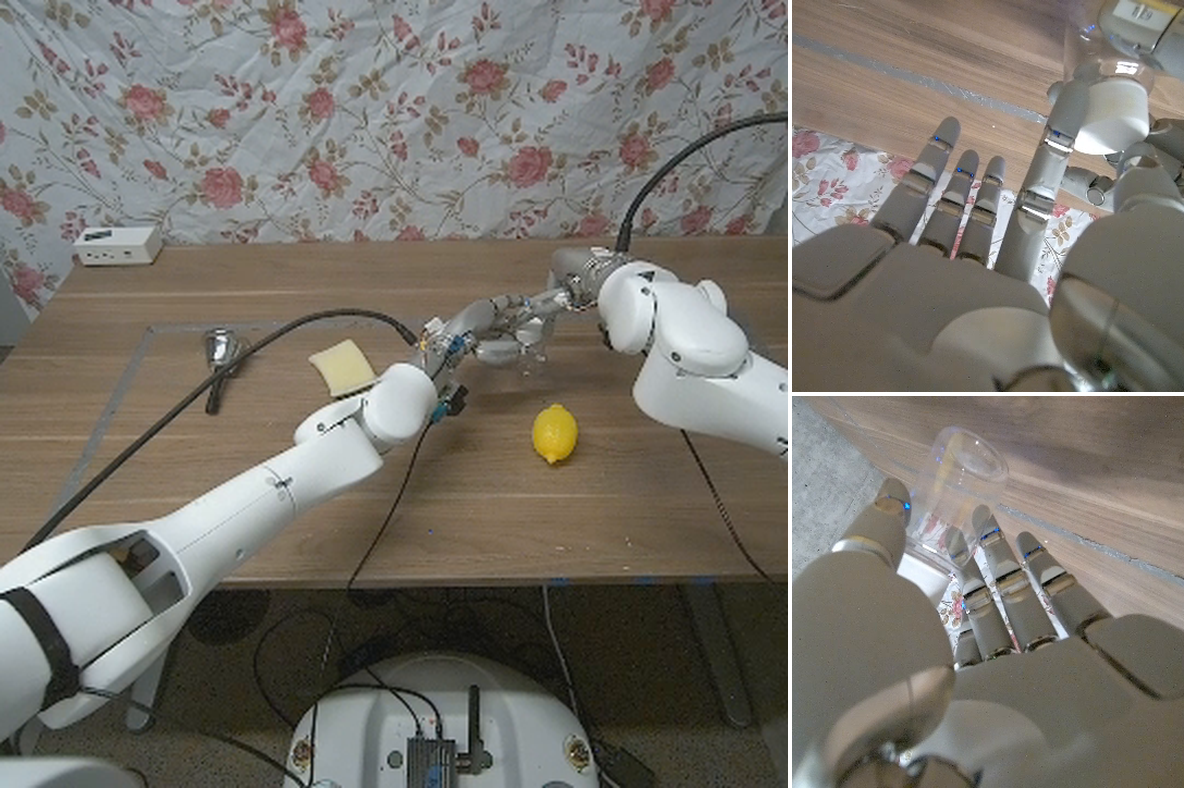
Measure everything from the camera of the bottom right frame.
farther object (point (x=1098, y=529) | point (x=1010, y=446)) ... point (x=1098, y=529)
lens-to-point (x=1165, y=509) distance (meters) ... 0.166
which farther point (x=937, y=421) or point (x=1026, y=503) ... point (x=1026, y=503)
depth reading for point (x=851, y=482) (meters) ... 0.635
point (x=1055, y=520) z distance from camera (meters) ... 0.270
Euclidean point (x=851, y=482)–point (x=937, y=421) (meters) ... 0.542
